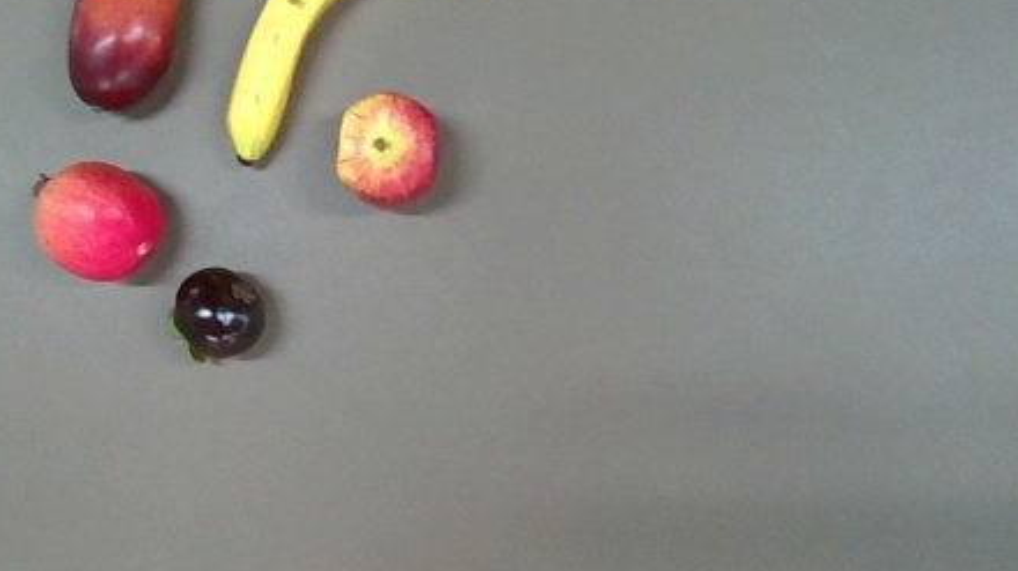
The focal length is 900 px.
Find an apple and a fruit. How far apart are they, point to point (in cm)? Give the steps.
Apple: pixel (387, 130), depth ≈ 54.3 cm
Fruit: pixel (126, 19), depth ≈ 56.3 cm
Difference across the image ≈ 18.2 cm
Depth difference = 56.3 − 54.3 = 2.0 cm
Total distance = √(difference across the image² + depth difference²) = √(18.2² + 2.0²) = 18.3 cm
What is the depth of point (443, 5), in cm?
59.8
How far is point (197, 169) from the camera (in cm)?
62.2
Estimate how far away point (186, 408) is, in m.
0.641
